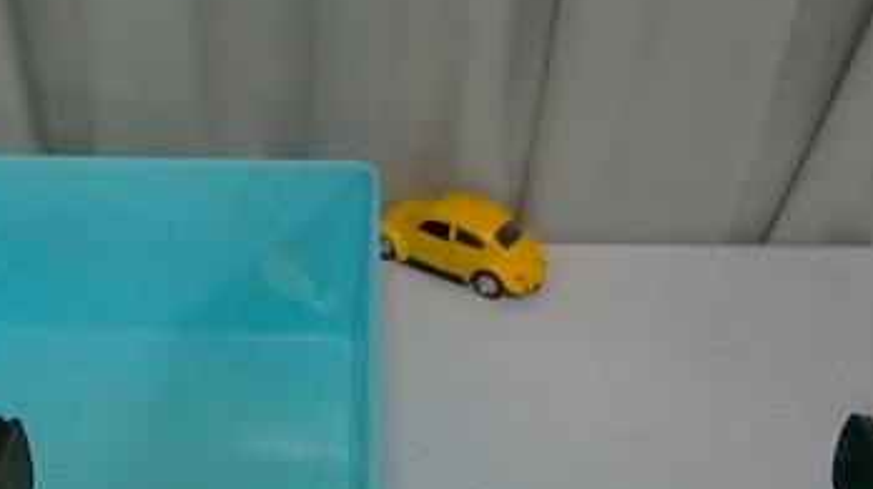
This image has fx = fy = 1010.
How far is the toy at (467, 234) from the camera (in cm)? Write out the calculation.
True span ≈ 4.8 cm
Edge pixels: (452, 276), (481, 199)
Span in pixels = √((481 − 452)² + (276 − 199)²) = 82 px
Depth = focal length × true span ÷ span in pixels = 1010 × 4.8 ÷ 82 = 59.1 cm
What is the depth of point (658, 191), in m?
0.587
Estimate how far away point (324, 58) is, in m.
0.542
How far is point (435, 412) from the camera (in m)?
0.482
